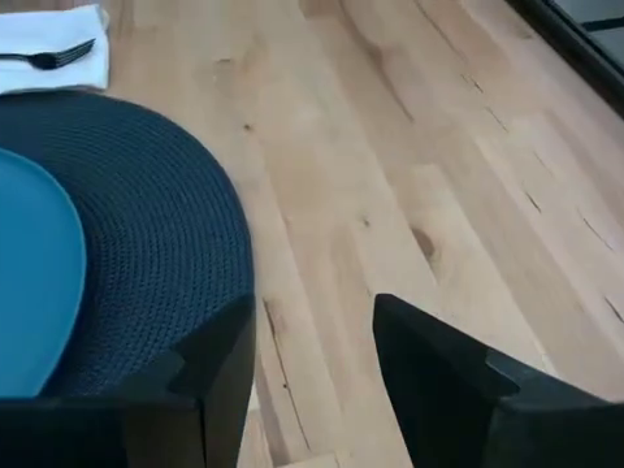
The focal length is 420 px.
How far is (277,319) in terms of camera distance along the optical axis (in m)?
0.27

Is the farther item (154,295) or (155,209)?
(155,209)

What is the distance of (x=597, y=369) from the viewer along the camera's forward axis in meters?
0.27

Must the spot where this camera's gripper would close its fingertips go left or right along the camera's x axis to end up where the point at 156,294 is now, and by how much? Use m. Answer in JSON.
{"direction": "left", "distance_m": 0.102}

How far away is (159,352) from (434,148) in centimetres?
26.4

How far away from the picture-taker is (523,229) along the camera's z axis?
1.047 ft

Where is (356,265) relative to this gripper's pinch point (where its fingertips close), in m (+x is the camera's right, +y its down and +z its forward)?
(0.029, 0.003, 0.182)

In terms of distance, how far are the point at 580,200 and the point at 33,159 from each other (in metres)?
0.43

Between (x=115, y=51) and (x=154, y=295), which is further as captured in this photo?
(x=115, y=51)

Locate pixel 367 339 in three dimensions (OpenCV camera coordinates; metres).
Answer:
(0.033, 0.065, 0.264)

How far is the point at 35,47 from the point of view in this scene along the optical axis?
387 mm

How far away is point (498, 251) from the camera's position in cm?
30.7

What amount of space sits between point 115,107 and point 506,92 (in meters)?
0.35

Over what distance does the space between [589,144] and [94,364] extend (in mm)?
414

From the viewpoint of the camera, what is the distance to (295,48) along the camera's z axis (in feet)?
1.38

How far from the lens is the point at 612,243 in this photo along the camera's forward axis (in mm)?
318

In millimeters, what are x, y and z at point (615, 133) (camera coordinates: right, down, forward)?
(258, -86, 383)

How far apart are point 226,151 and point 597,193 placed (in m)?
0.29

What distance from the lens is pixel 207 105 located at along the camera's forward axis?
0.37 meters

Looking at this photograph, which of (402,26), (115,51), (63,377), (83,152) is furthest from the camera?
(402,26)

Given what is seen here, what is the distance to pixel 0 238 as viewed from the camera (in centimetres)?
27.4

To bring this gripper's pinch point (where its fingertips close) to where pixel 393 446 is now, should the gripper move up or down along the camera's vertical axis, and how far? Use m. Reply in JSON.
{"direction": "down", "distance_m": 0.097}

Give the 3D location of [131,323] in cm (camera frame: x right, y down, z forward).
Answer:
(-11.3, 5.6, 25.3)

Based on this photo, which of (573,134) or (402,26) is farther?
(402,26)

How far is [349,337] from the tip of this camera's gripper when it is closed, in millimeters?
162

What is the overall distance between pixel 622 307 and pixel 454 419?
0.28 metres

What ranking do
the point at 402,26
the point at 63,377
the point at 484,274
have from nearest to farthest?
the point at 63,377
the point at 484,274
the point at 402,26
